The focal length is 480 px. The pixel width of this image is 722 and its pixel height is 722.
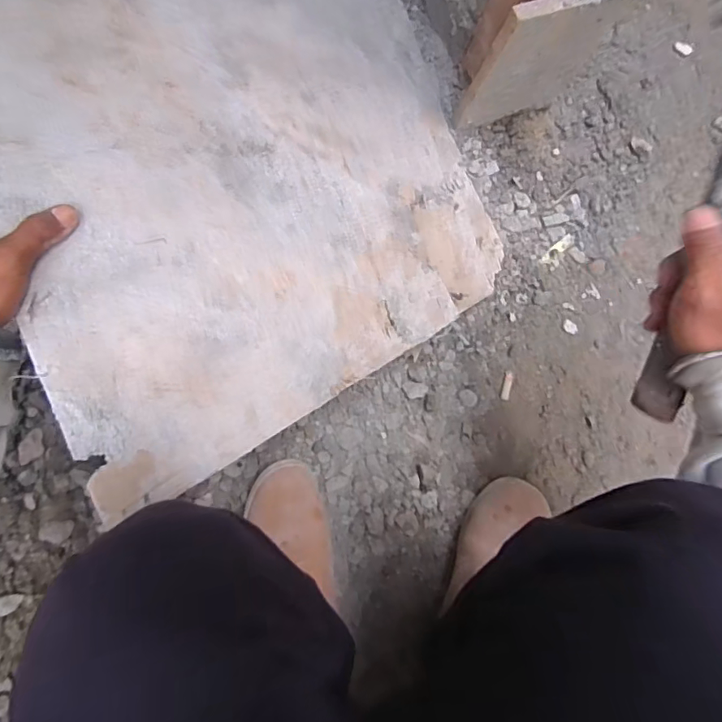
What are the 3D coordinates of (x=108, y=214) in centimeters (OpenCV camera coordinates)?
(-20.1, -11.6, 34.8)

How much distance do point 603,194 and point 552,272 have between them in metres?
0.139

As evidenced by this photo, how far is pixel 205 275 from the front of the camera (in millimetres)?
398

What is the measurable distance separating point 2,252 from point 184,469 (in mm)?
200

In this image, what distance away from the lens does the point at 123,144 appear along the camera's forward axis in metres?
0.360

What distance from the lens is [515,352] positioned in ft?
2.197

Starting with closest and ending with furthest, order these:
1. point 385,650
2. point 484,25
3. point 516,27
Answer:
point 516,27, point 484,25, point 385,650

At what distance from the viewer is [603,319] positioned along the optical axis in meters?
0.684

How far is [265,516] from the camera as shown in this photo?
0.558 m

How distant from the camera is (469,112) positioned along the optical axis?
23.46 inches

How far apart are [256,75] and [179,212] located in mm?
180

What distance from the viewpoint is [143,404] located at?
357 mm

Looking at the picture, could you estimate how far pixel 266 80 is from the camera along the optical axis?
454 millimetres

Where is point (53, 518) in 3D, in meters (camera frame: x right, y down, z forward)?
(-0.316, 0.157, 0.490)

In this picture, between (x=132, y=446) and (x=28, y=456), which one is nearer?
(x=132, y=446)

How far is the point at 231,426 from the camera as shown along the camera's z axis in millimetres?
398

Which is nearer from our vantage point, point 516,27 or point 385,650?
point 516,27

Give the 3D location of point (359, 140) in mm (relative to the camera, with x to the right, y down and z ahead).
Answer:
(-3, -256, 529)

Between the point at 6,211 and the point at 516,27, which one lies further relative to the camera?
the point at 516,27

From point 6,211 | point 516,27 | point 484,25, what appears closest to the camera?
point 6,211

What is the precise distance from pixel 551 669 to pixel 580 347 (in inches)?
17.20

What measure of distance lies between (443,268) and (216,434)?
0.345 m

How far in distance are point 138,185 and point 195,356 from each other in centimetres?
15.1
